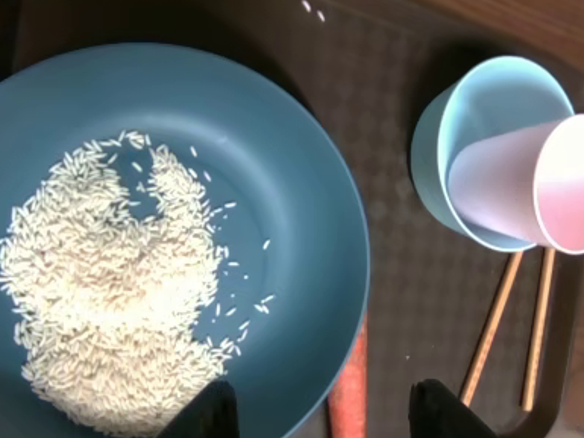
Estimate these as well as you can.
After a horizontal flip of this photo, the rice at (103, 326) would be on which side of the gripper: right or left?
Right.
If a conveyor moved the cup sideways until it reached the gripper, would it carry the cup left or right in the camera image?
Left.
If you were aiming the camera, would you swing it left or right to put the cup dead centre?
Right.
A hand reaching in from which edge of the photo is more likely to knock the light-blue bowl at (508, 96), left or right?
Right.
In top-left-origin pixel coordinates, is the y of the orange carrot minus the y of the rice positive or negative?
Positive.
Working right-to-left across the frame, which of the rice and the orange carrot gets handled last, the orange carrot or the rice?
The rice.
